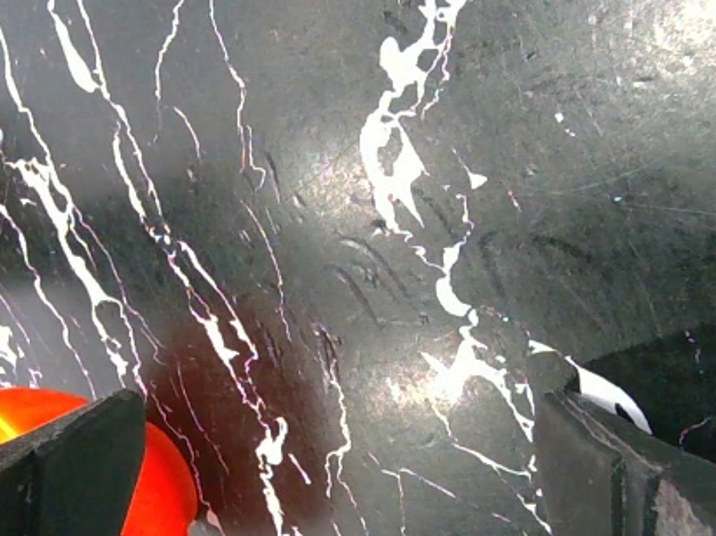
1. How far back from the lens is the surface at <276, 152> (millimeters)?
181 mm
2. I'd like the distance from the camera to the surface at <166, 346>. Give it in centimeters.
23.9 cm
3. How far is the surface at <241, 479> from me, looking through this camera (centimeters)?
23.3 cm
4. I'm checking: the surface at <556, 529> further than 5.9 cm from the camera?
yes
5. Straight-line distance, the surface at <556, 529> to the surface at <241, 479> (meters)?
0.132 m
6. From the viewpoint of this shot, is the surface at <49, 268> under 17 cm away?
no
